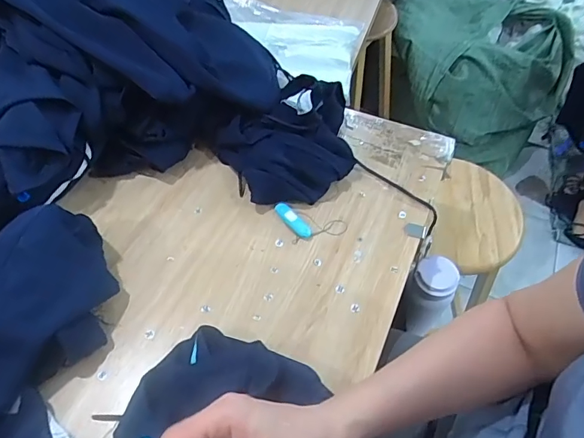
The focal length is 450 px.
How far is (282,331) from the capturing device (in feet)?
1.754

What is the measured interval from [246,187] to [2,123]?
1.061ft

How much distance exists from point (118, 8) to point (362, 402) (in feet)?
1.889

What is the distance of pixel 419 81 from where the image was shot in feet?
4.747

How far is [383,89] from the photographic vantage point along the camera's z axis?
143.3 cm

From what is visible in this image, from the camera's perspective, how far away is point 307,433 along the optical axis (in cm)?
29.2

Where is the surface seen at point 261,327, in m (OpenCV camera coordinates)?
(-0.037, 0.131, 0.540)

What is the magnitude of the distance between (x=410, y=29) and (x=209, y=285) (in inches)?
49.07

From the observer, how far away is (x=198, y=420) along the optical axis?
0.925ft

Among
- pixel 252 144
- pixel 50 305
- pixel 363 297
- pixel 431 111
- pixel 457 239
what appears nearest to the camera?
pixel 50 305

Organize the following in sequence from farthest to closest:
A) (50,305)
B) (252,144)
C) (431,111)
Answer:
(431,111) > (252,144) > (50,305)

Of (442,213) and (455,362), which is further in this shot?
(442,213)

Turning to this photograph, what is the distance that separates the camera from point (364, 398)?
325 millimetres

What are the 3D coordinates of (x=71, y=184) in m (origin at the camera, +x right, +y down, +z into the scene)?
(-0.320, -0.050, 0.648)

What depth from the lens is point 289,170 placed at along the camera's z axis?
610 mm

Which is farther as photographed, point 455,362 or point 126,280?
point 126,280

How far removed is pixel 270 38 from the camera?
86.0cm

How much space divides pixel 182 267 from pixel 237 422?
13.01 inches

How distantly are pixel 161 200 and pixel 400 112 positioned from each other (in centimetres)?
105.3

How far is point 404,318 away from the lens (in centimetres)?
73.3

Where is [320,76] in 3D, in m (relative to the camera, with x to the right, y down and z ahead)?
(0.055, -0.273, 0.858)

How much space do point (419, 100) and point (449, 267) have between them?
3.010ft

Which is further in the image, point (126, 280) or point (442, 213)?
point (442, 213)
